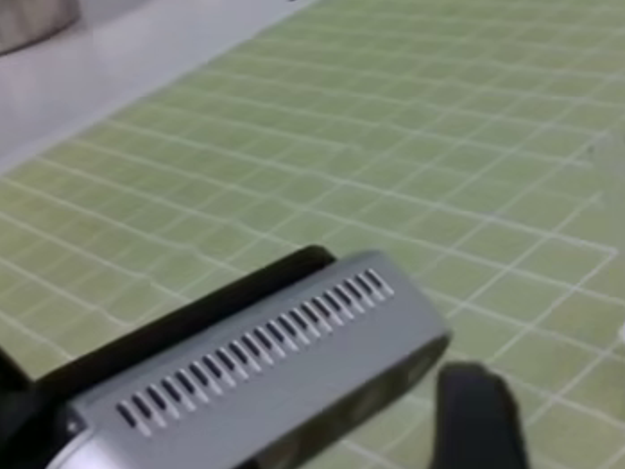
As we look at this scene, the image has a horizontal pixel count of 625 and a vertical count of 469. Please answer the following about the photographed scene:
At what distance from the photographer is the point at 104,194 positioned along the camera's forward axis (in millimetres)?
871

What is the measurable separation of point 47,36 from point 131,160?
22.40 inches

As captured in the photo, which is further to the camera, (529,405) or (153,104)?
(153,104)

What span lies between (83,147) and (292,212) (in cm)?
30.5

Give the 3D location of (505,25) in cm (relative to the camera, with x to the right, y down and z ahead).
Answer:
(17.0, -18.4, 95.8)

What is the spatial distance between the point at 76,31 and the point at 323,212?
0.766 metres

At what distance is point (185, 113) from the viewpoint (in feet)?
3.232

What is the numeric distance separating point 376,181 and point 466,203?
0.272ft

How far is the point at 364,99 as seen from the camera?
35.34 inches

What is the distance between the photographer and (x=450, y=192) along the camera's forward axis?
0.716 metres

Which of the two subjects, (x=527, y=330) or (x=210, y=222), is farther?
(x=210, y=222)

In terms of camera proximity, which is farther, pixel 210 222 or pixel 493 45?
pixel 493 45

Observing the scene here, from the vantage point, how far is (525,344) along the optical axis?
552mm

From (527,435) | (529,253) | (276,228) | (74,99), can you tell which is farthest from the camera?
(74,99)

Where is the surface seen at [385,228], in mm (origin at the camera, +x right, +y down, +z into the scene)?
(47, -4, 698)

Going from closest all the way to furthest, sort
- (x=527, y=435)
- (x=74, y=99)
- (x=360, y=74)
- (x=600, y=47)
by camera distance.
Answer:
1. (x=527, y=435)
2. (x=600, y=47)
3. (x=360, y=74)
4. (x=74, y=99)

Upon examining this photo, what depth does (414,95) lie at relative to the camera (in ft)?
2.874

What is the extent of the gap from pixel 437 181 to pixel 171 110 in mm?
356

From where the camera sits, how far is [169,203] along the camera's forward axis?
82.3 centimetres

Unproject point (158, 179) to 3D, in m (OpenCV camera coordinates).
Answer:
(-0.123, -0.044, 0.869)

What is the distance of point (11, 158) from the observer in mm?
1025

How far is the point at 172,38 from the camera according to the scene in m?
1.233

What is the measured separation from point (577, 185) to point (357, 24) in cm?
45.2
